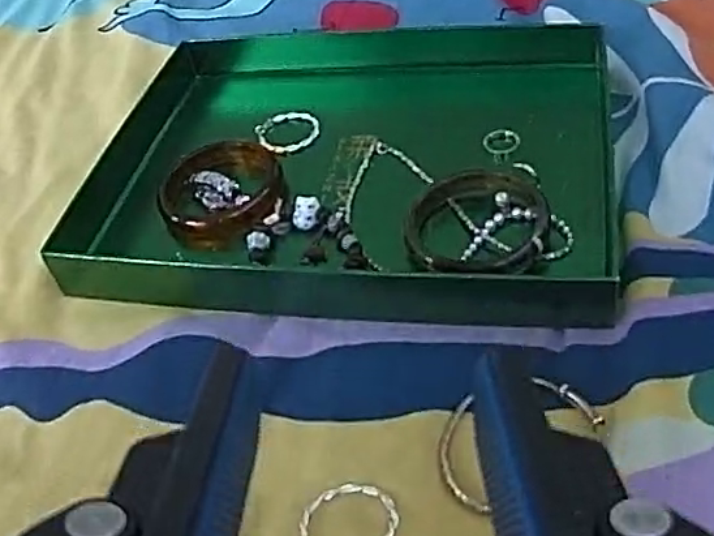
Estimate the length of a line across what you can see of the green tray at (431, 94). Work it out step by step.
Physical size ≈ 31.2 cm
Edge pixels: (89, 175), (613, 175)
Apparent size = 613 − 89 = 524 px
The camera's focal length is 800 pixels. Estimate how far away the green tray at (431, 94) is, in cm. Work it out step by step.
Depth = focal length × physical size / apparent size = 800 × 31.2 / 524 = 47.6 cm
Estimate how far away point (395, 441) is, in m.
0.33
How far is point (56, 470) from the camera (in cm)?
33.9
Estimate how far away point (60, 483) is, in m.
0.33
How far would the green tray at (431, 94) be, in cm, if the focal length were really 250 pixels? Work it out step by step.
Depth = focal length × physical size / apparent size = 250 × 31.2 / 524 = 14.9 cm
